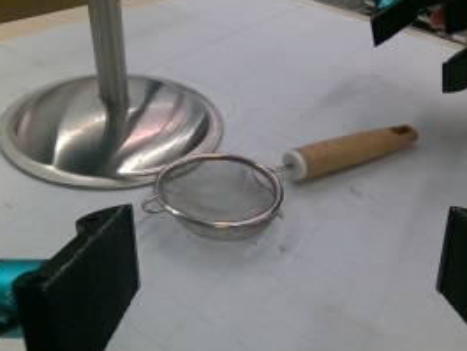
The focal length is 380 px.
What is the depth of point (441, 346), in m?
0.17
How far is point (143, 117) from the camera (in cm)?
26.9
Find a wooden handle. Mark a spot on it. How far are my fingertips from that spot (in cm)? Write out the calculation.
Where the fingertips would meet: pixel (283, 231), depth: about 11.4 cm
Wooden handle: pixel (323, 157), depth: about 24.2 cm
Forward = object depth - fingertip depth = 24.2 - 11.4 = 12.8 cm
Right of the fingertips: about 3.6 cm
Down from the fingertips: about -3.8 cm
Total distance = sqrt(forward^2 + right^2 + down^2) = sqrt(12.8^2 + 3.6^2 + (-3.8)^2) = 13.8 cm
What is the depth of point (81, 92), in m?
0.28
